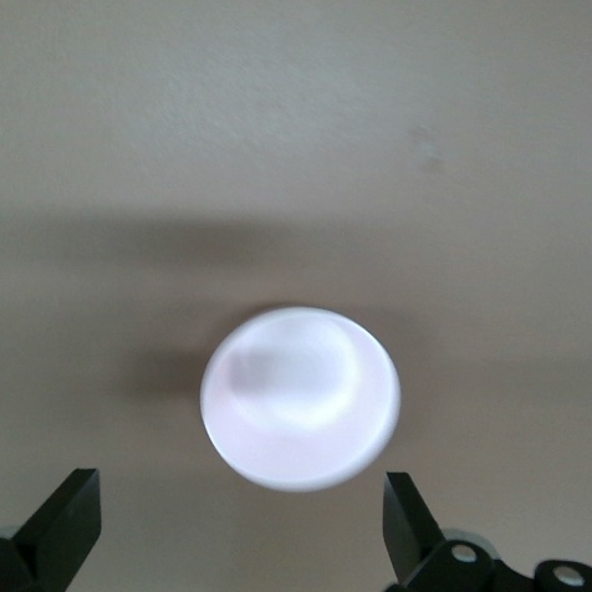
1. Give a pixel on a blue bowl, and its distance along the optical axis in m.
This photo doesn't show any blue bowl.
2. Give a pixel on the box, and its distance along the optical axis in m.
The camera can't see the box from here.
